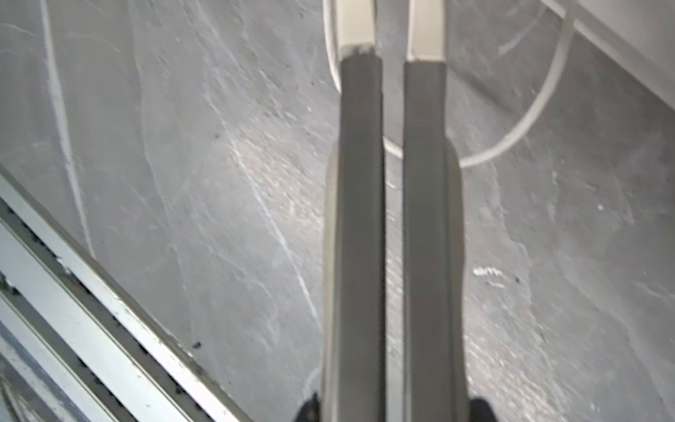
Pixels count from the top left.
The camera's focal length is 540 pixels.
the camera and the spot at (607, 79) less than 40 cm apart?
Yes.
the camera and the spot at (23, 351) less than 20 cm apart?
No.
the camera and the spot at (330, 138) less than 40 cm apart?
Yes.
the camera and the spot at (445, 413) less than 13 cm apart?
Yes.
